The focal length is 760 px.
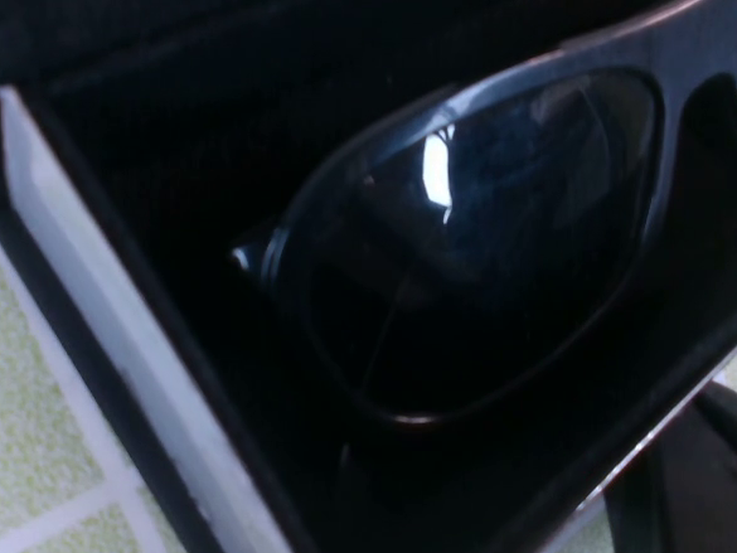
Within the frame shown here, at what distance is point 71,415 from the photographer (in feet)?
0.32

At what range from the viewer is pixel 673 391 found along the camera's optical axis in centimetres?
8.8

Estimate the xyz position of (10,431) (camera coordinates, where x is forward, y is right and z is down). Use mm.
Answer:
(96, -44, 19)

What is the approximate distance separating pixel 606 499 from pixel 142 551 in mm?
66

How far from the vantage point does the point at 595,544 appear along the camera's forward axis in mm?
119

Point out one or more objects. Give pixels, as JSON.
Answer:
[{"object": "black thick-framed plastic glasses", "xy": [483, 237]}]

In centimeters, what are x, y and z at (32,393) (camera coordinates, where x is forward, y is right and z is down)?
(9.7, -4.2, 1.5)

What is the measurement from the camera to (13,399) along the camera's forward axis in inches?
3.80

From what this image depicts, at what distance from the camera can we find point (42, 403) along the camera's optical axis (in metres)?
0.10

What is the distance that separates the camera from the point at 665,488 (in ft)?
0.27

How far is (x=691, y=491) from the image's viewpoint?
80 mm

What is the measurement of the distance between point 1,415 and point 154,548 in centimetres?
2.5

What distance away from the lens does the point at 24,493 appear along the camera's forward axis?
9.5cm
